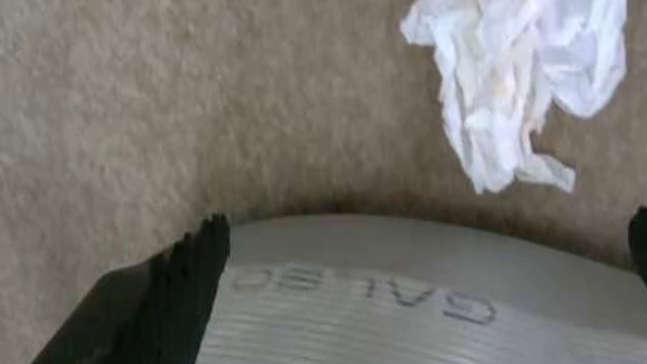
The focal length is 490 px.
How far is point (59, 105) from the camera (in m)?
0.32
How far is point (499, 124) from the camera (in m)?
0.22
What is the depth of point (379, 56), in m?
0.24
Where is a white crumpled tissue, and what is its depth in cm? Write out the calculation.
Location: (523, 93)
Edges: (434, 49), (626, 54)
Span in pixels = √((626 − 434)² + (54 − 49)²) = 192 px
Actual span ≈ 8.2 cm
Depth = focal length × actual span / span in pixels = 490 × 8.2 / 192 = 20.9 cm
